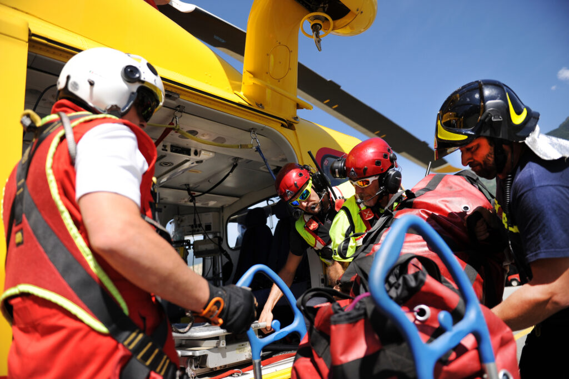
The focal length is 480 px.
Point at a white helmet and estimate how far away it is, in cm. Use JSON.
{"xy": [112, 81], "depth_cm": 125.0}
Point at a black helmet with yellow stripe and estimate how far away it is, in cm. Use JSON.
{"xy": [481, 116], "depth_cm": 137.0}
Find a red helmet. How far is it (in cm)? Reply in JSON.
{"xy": [370, 159], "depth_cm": 232.8}
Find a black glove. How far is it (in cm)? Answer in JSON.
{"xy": [234, 307], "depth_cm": 117.7}
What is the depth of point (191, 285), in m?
1.09
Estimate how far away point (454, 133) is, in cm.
141.4
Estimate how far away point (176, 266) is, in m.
1.06
